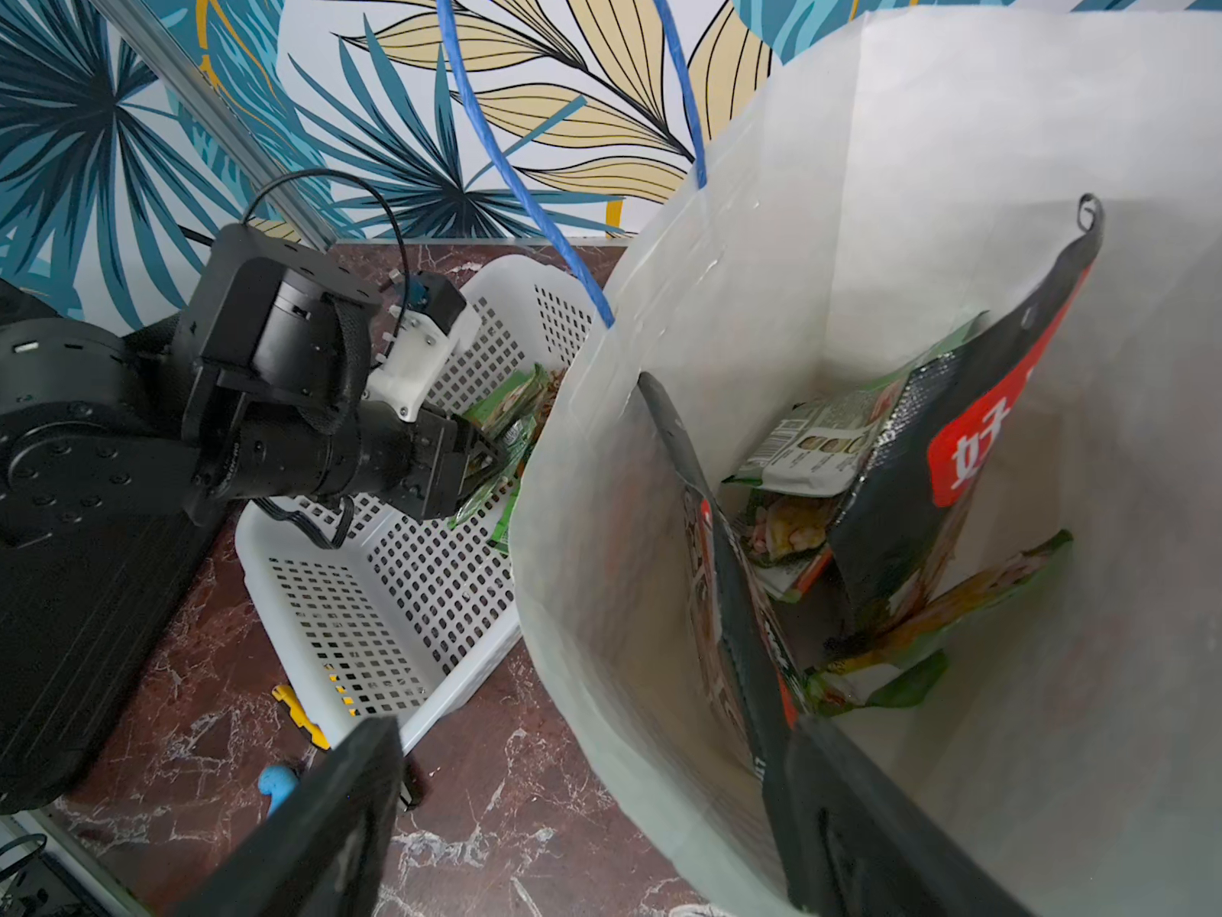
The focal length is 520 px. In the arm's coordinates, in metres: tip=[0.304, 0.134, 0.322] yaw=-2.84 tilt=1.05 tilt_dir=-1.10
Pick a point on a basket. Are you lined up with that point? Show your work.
Basket: at (392, 625)
Going straight down, the gripper lands at: (645, 761)
Error right in the image ~ -0.273 m
Error up in the image ~ 0.113 m
Image right, in the arm's axes = (cos(yaw), sin(yaw)) = (cos(-2.84), sin(-2.84)) = (-0.955, -0.297)
Image up, in the arm's axes = (-sin(yaw), cos(yaw)) = (0.297, -0.955)
Move = error right * image right + error up * image up = -0.273 * (-0.955, -0.297) + 0.113 * (0.297, -0.955) = (0.294, -0.027) m
New position = tip + move = (0.304, 0.134) + (0.294, -0.027) = (0.598, 0.107) m
Distance to move = sqrt(0.294**2 + (-0.027)**2) = 0.295 m
Lined up (within 0.02 m)? 0.295 >= 0.02, so no
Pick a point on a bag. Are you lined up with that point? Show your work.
Bag: at (1115, 746)
Going straight down, the gripper lands at: (645, 761)
Error right in the image ~ 0.134 m
Error up in the image ~ 0.007 m
Image right, in the arm's axes = (cos(yaw), sin(yaw)) = (cos(-2.84), sin(-2.84)) = (-0.955, -0.297)
Image up, in the arm's axes = (-sin(yaw), cos(yaw)) = (0.297, -0.955)
Move = error right * image right + error up * image up = 0.134 * (-0.955, -0.297) + 0.007 * (0.297, -0.955) = (-0.126, -0.046) m
New position = tip + move = (0.304, 0.134) + (-0.126, -0.046) = (0.178, 0.088) m
Distance to move = sqrt((-0.126)**2 + (-0.046)**2) = 0.134 m
Lined up (within 0.02 m)? 0.134 >= 0.02, so no
